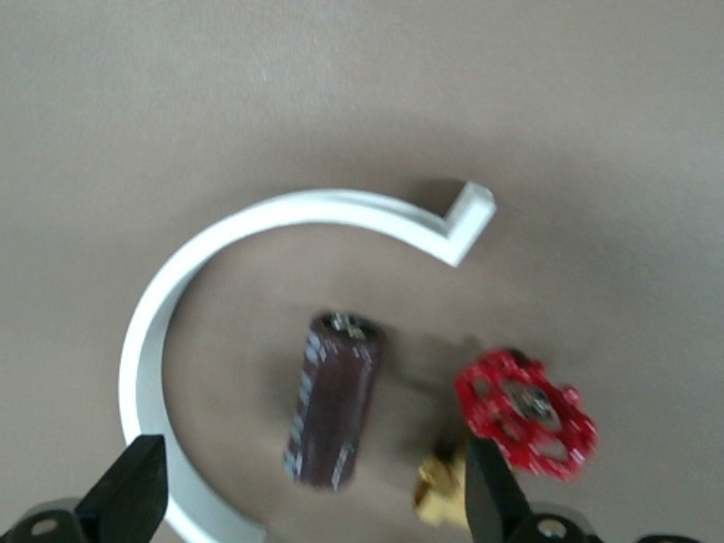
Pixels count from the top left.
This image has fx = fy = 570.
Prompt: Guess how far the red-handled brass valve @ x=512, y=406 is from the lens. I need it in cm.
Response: 19.1 centimetres or so.

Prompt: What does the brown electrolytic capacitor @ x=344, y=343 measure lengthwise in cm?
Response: I'd say 6.7 centimetres.

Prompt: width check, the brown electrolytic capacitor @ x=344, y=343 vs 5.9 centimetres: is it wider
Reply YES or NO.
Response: NO.

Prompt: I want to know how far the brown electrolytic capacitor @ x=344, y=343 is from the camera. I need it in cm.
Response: Approximately 20.8 centimetres.

